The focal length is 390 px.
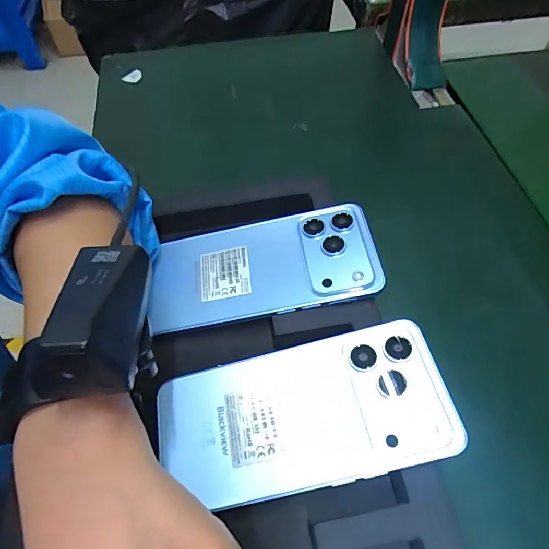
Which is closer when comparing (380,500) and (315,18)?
(380,500)

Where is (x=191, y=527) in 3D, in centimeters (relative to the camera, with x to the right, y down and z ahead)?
(-3.1, 9.3, 14.4)

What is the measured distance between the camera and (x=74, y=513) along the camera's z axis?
13.7 cm

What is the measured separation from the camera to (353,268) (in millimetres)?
262

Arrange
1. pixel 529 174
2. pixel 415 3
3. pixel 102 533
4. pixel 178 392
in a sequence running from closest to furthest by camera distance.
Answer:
1. pixel 102 533
2. pixel 178 392
3. pixel 415 3
4. pixel 529 174

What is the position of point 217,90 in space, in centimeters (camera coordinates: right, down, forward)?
(-6.6, -21.2, 44.8)

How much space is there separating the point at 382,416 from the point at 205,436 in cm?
9.9

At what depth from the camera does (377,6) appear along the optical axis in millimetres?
511

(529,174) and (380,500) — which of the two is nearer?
(380,500)

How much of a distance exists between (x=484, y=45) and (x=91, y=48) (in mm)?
635

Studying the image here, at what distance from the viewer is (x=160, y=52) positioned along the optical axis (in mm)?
473

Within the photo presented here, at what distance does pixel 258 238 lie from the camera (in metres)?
0.293

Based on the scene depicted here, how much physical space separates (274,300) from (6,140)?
180 mm

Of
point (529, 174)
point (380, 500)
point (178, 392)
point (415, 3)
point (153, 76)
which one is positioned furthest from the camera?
point (529, 174)

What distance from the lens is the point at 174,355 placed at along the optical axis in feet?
0.877

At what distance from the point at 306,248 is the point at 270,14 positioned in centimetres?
52.3

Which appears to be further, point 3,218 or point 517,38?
point 517,38

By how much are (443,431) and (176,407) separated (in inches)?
5.81

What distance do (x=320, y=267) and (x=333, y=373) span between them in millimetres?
72

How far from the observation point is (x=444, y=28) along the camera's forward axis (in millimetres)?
558

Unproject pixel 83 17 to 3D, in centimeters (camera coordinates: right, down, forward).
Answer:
(-31.0, -41.7, 62.4)

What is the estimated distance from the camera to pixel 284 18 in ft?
2.072

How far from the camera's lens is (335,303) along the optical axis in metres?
0.262
